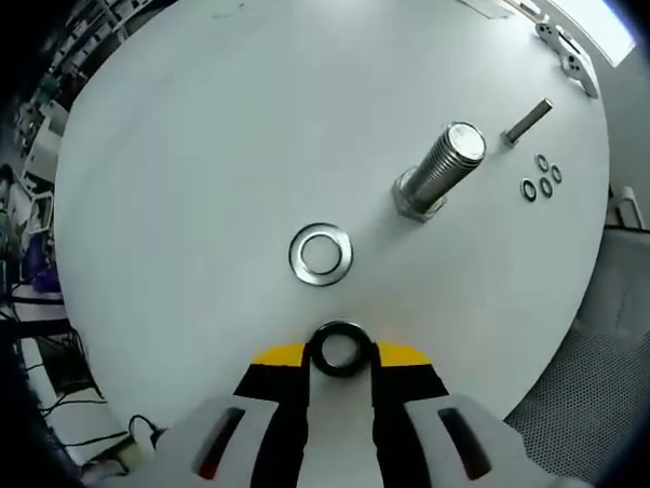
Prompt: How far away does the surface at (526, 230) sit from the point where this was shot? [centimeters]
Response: 12.2 centimeters

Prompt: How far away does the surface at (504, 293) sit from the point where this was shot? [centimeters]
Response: 11.8 centimeters

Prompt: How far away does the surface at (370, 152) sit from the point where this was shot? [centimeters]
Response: 13.7 centimeters

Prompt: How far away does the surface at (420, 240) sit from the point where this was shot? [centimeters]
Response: 12.8 centimeters

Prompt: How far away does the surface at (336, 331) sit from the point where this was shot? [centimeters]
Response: 12.3 centimeters

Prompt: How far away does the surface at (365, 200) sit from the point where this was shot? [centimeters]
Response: 13.3 centimeters

